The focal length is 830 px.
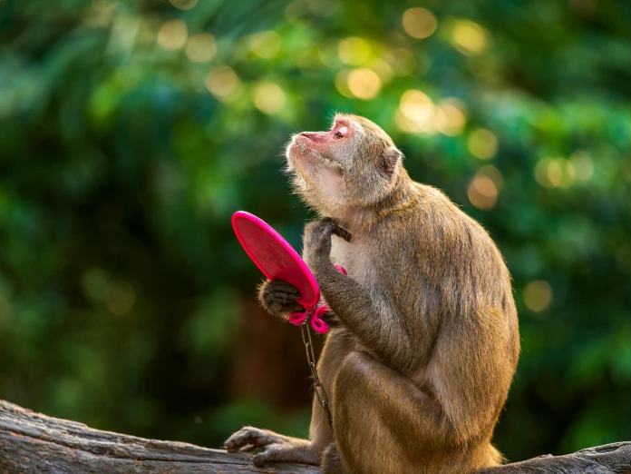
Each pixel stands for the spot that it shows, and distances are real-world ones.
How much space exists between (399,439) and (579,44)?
700 centimetres

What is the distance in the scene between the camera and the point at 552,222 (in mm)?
8022

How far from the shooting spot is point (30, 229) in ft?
28.7

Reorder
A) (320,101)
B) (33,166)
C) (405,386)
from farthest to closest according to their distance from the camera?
(33,166) → (320,101) → (405,386)

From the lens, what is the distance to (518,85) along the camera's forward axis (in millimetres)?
11142

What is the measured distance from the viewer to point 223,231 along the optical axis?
342 inches

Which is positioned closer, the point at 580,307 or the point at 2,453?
the point at 2,453

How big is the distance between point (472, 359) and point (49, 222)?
21.6 ft

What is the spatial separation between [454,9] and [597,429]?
16.8ft

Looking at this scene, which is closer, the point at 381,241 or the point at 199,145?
the point at 381,241

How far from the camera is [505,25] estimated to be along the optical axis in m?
10.2

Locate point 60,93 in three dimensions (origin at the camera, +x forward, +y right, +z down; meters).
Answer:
(8.78, -2.70, -1.52)

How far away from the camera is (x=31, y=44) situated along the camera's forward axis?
972cm

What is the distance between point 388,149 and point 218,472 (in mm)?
2215

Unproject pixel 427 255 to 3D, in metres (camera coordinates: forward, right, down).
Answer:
(4.73, 0.64, 0.11)

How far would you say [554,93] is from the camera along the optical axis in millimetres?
10008

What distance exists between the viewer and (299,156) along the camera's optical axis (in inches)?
199

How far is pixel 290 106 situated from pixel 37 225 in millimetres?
3533

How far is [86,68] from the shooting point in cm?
874

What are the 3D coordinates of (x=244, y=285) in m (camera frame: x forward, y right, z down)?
(10.05, -0.86, 0.59)

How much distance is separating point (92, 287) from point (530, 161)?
248 inches

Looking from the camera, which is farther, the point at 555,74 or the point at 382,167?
the point at 555,74

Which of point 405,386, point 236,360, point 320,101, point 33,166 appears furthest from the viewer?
point 236,360
